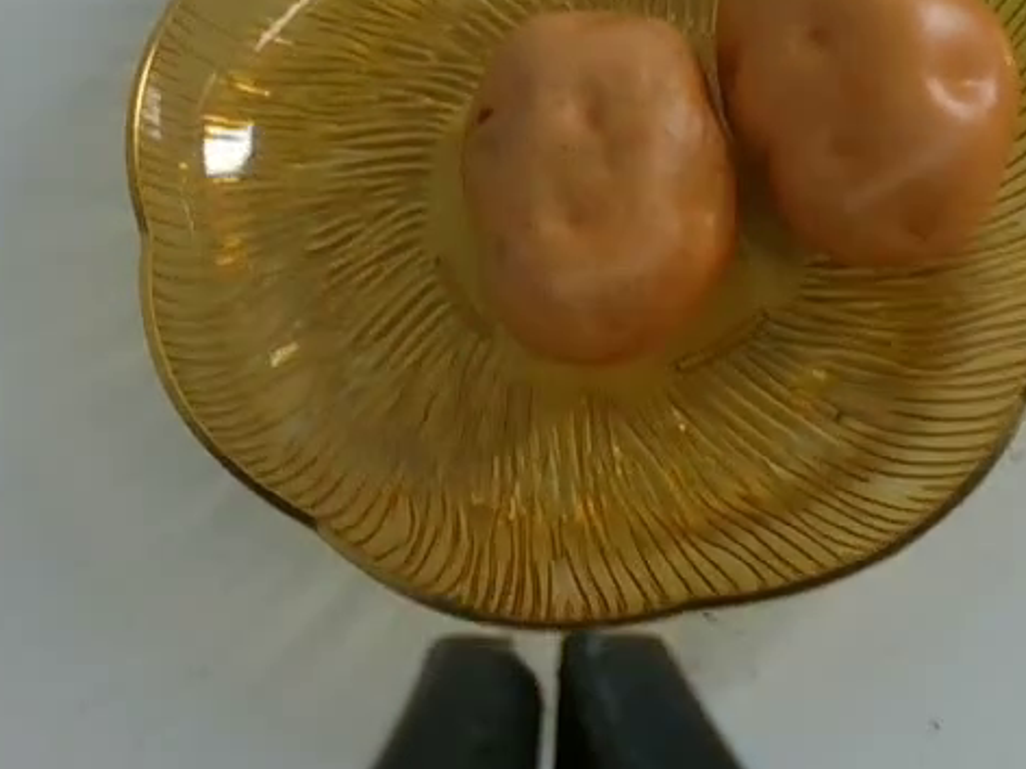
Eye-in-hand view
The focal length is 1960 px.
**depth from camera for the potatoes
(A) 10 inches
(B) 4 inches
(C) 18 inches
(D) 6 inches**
(C) 18 inches

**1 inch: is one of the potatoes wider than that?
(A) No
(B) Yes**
(B) Yes

